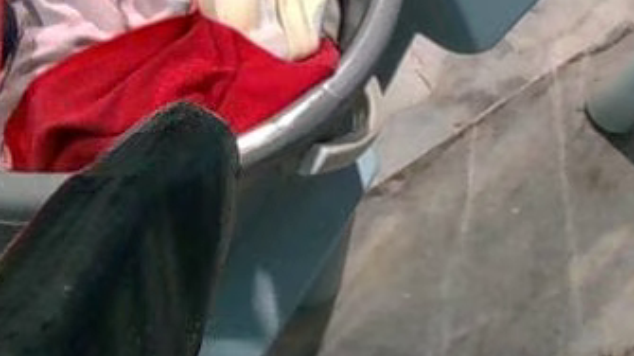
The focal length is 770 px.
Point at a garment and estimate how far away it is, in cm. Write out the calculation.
Location: (182, 59)
Opposite edges: (11, 118), (333, 46)
Span in the image = sqrt((333 - 11)**2 + (118 - 46)**2) = 330 px
Real span ~ 15.1 cm
Distance from the camera = focal length * real span / span in the image = 770 * 15.1 / 330 = 35.2 cm
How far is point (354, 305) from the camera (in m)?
0.946
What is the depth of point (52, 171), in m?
0.307
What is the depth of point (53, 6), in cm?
34.0
